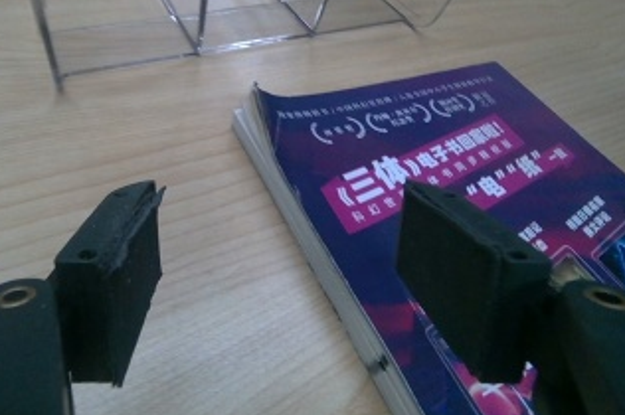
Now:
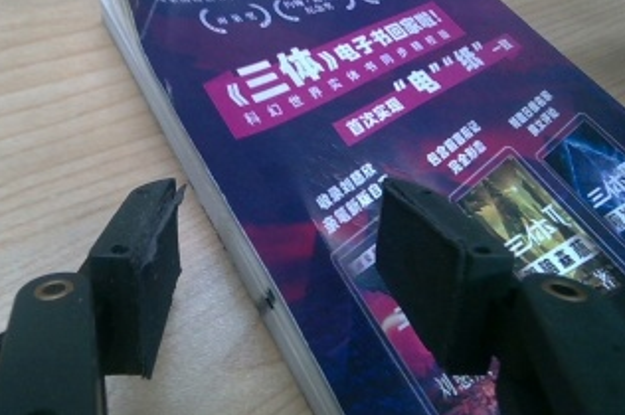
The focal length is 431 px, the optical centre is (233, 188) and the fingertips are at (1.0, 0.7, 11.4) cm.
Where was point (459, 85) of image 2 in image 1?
[522, 190]
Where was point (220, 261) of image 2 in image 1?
[335, 330]
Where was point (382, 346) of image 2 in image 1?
[470, 407]
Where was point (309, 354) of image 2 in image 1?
[417, 408]
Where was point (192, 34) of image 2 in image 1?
[307, 144]
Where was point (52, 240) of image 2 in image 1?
[212, 305]
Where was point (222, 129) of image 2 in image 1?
[337, 225]
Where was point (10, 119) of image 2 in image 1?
[171, 207]
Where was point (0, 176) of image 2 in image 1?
[171, 253]
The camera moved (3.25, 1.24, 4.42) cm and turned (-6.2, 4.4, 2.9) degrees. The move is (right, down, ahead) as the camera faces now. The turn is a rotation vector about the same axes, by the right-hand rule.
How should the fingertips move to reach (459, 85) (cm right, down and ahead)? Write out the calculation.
Match in image 1: (522, 190)
Lens distortion: small
Without the rotation = (522, 190) rotated by (6.2, -4.4, -2.9) degrees = (477, 131)
Disparity in y = 131 - 85 = 46 px
Pixels from centre = 131 - 188 = -57 px
Depth = (focal length * move down - pixels from centre * move ahead) / disparity = (431 * 1.24 - (-57) * 4.42) / 46 = (534.44 - (-251.94)) / 46 = 786.38 / 46 = 17.1 cm
Right of the camera = (x - centre x) * depth / focal length = (459 - 233) * 17.1 / 431 = 9.0 cm
Down from the camera = (y - centre y) * depth / focal length = (85 - 188) * 17.1 / 431 = -4.1 cm
Offset = (right, down, depth) - fingertips = (9.0, -4.1, 17.1) - (1.0, 0.7, 11.4) = (8.0, -4.8, 5.7) cm
Between the fingers? no
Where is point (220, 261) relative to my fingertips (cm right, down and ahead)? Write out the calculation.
Match in image 1: (335, 330)
Lens distortion: small
Without the rotation = (335, 330) rotated by (6.2, -4.4, -2.9) degrees = (304, 274)
Disparity in x = 304 - 220 = 84 px
Pixels from centre = 304 - 233 = 71 px
Depth = (focal length * move right - pixels from centre * move ahead) / disparity = (431 * 3.25 - 71 * 4.42) / 84 = (1400.75 - 313.82) / 84 = 1086.93 / 84 = 12.9 cm
Right of the camera = (x - centre x) * depth / focal length = (220 - 233) * 12.9 / 431 = -0.4 cm
Down from the camera = (y - centre y) * depth / focal length = (261 - 188) * 12.9 / 431 = 2.2 cm
Offset = (right, down, depth) - fingertips = (-0.4, 2.2, 12.9) - (1.0, 0.7, 11.4) = (-1.4, 1.5, 1.5) cm
Between the fingers? no
